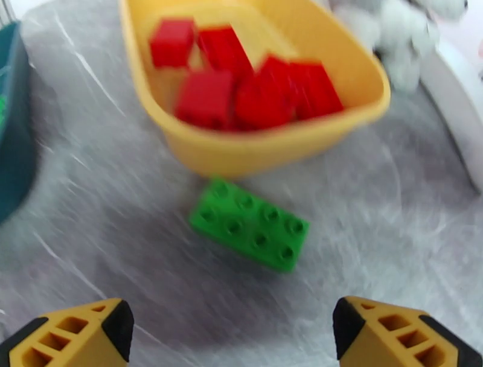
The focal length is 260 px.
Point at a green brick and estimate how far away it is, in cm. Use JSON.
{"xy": [230, 215], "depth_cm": 13.8}
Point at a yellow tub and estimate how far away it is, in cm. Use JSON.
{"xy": [290, 28], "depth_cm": 20.8}
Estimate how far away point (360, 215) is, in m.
0.170
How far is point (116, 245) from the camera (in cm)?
14.3
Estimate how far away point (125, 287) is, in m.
0.135
